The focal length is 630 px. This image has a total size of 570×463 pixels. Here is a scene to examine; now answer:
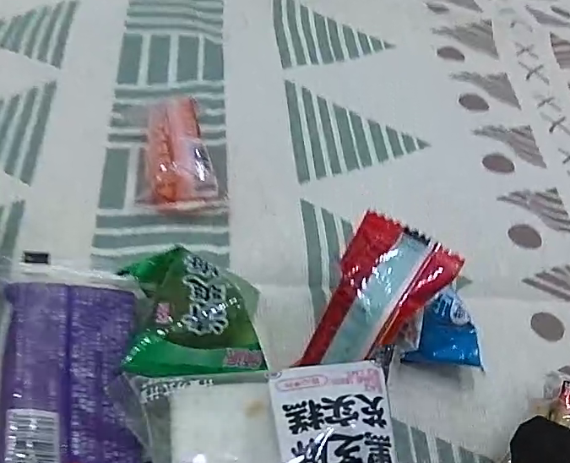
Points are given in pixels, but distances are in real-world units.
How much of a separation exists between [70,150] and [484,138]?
0.204 m

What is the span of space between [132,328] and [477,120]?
0.733 ft

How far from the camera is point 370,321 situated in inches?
7.09

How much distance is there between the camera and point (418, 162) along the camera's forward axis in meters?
0.293

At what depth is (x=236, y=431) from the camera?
12.7cm

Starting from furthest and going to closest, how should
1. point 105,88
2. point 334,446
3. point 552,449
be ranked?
1. point 105,88
2. point 552,449
3. point 334,446

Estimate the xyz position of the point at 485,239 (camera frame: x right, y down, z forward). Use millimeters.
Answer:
(89, 2, 270)

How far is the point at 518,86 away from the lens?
35.4cm

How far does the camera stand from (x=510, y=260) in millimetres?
265

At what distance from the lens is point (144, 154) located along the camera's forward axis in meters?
0.269

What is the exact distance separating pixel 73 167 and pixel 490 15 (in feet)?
0.974

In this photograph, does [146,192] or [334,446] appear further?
[146,192]

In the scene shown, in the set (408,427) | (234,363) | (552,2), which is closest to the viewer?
(234,363)

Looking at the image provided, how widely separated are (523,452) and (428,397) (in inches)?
1.91

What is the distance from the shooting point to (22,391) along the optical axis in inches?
6.47

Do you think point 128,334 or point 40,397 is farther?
point 128,334

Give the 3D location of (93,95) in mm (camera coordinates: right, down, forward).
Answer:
(-91, -67, 287)

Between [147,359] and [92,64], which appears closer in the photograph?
[147,359]

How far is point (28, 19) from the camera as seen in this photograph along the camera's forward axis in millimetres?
318

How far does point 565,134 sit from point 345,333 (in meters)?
0.229

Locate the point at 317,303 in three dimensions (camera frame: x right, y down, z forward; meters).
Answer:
(0.012, 0.026, 0.230)

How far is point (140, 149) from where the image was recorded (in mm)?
270

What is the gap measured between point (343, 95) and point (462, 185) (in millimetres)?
76
